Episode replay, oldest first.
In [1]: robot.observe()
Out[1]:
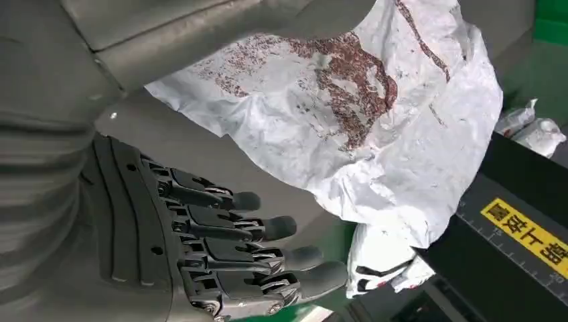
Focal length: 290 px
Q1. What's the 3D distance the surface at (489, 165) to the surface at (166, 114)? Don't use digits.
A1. thirty centimetres

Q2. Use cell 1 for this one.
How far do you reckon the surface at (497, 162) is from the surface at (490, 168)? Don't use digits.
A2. one centimetre

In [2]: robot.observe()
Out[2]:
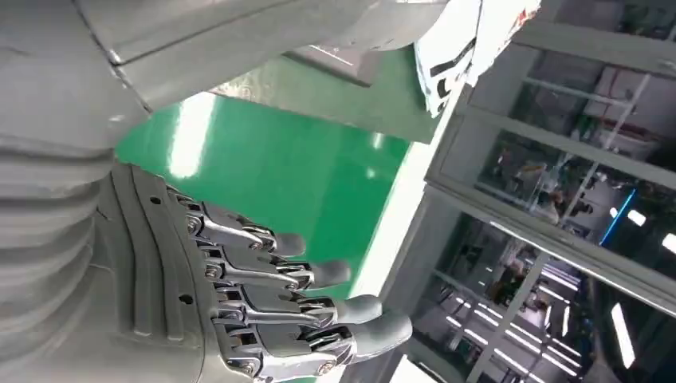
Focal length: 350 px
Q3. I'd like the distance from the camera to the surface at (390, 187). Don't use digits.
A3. eighty-seven centimetres

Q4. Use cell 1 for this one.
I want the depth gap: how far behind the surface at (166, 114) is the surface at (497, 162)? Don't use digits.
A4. six centimetres

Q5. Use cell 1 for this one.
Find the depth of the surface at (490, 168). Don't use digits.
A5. twenty-eight centimetres

